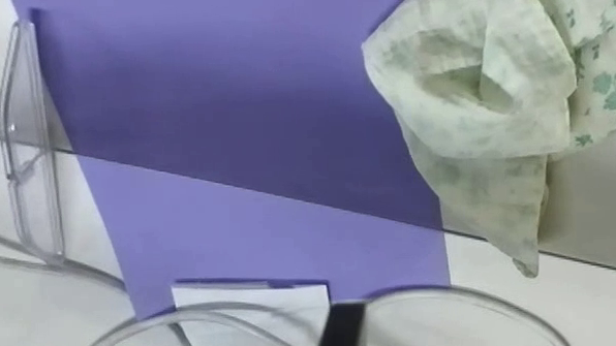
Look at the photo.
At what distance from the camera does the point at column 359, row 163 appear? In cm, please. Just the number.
54.9

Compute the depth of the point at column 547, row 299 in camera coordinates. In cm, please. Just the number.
57.0

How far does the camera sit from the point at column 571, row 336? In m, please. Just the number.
0.583

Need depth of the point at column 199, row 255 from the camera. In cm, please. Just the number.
61.3

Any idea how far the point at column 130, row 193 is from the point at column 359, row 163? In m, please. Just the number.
0.176

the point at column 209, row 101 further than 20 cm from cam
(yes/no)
yes

